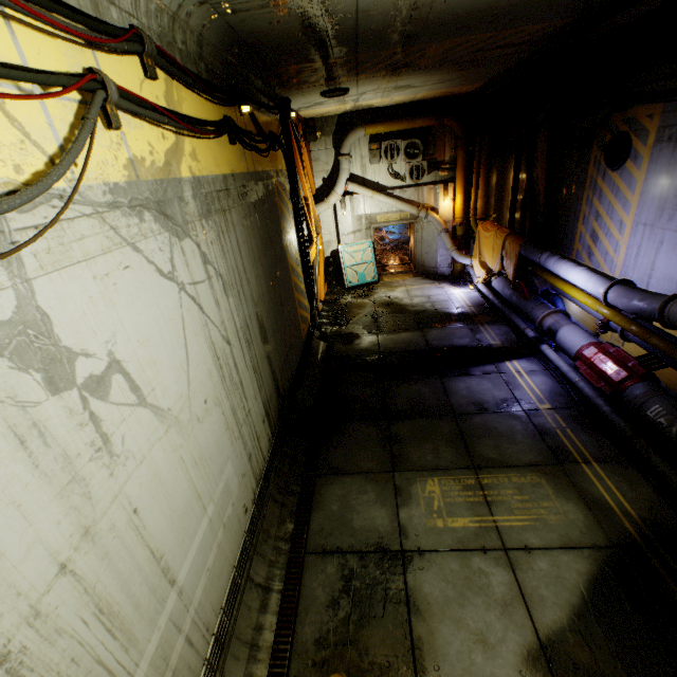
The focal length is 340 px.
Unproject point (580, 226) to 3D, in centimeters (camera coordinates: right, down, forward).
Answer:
(695, -321, 973)

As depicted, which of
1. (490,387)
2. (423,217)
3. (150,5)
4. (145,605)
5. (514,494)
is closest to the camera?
(145,605)

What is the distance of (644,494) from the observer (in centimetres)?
545

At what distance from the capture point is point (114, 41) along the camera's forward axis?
2.78 meters

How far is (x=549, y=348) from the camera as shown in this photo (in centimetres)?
898

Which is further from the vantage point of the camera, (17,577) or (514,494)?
(514,494)

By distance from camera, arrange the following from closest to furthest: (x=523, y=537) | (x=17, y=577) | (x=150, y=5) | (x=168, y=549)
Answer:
(x=17, y=577)
(x=168, y=549)
(x=150, y=5)
(x=523, y=537)

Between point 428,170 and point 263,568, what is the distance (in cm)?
1530

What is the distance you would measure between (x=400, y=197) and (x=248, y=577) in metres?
14.6

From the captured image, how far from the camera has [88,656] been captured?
2188 mm

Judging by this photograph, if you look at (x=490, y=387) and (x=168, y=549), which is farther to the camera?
(x=490, y=387)

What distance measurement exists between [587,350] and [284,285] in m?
7.30

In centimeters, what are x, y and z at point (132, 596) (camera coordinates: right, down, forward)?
(-158, 198, 260)

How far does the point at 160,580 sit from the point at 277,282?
564cm

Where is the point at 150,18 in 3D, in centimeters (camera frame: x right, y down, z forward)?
(-191, -326, 345)

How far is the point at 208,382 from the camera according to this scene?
13.3 feet

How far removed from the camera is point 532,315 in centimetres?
1035

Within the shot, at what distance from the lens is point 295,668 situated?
407cm

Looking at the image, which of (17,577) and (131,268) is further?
(131,268)

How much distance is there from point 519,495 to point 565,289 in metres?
5.78

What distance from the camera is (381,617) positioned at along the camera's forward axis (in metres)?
4.42

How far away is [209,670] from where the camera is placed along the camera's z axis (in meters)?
3.49

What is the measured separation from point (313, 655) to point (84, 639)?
122 inches
